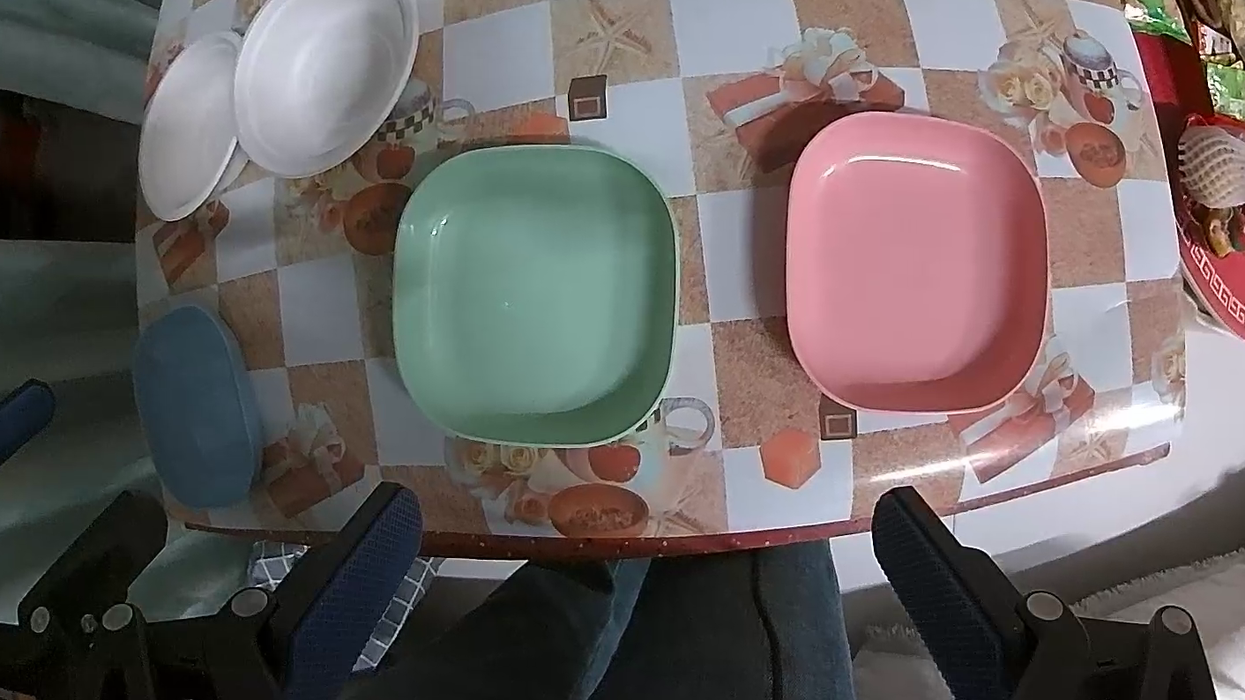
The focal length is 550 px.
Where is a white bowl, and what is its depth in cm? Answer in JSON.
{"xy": [331, 44], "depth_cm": 29.3}
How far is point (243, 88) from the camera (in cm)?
26.6
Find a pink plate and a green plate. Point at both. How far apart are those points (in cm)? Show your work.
Pink plate: at (914, 232), depth: about 26.3 cm
Green plate: at (533, 259), depth: about 28.7 cm
Gap in the image plane: about 20.5 cm
Depth gap = 28.7 - 26.3 = 2.4 cm
Total distance = sqrt(gap in the image plane^2 + depth gap^2) = sqrt(20.5^2 + 2.4^2) = 20.6 cm
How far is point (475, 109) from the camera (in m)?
0.289
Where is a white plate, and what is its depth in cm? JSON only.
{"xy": [195, 116], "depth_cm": 30.7}
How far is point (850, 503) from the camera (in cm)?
27.9
